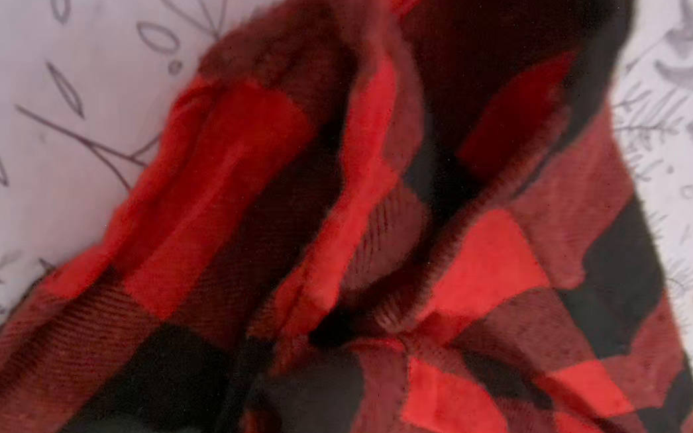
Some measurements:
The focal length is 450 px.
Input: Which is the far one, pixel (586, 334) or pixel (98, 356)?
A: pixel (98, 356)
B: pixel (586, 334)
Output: B
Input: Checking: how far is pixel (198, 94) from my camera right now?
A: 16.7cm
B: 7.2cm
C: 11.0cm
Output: B
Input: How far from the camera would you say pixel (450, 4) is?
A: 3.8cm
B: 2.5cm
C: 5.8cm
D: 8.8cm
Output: D
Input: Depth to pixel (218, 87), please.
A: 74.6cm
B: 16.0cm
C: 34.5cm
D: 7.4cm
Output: D
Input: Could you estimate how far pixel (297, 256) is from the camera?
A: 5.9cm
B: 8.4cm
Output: B
